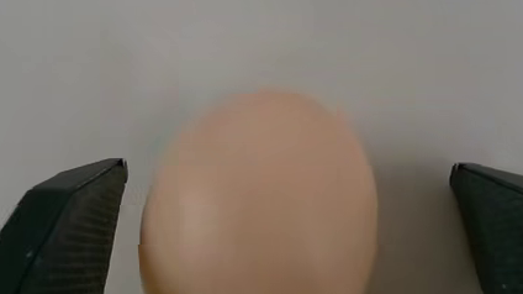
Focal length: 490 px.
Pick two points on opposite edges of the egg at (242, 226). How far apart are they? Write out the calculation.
Actual size ≈ 4.2 cm
Opposite edges: (148, 195), (371, 270)
Size in pixels = √((371 − 148)² + (270 − 195)²) = 235 px
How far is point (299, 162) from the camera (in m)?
0.082
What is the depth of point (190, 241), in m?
0.077
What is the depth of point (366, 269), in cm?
8.3
